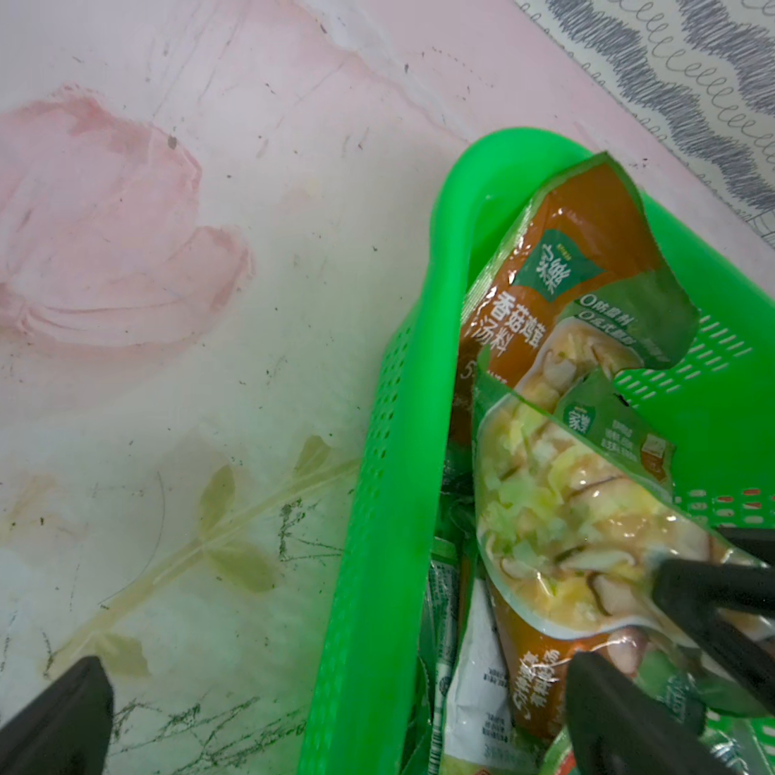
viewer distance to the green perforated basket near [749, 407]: 255 mm
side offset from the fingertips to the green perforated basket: right: 222 mm
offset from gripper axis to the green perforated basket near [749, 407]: right: 222 mm / down: 25 mm
